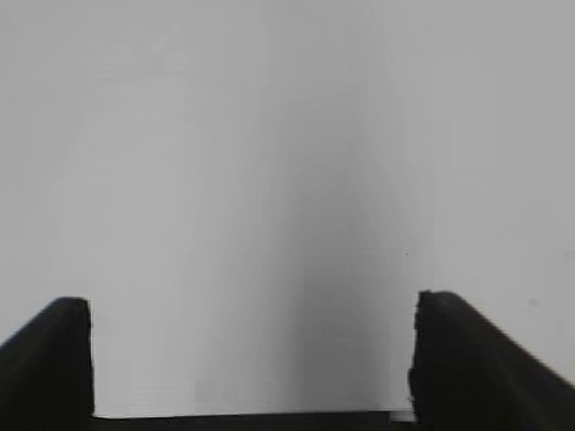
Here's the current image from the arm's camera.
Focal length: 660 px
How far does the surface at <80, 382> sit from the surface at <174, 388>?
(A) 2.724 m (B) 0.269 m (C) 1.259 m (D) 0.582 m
(B) 0.269 m

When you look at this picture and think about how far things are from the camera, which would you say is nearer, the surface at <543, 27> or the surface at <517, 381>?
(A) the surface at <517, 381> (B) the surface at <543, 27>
(A) the surface at <517, 381>

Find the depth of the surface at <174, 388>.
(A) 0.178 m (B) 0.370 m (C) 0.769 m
(B) 0.370 m

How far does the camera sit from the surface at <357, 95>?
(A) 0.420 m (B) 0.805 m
(A) 0.420 m

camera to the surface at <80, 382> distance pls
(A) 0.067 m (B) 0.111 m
(B) 0.111 m

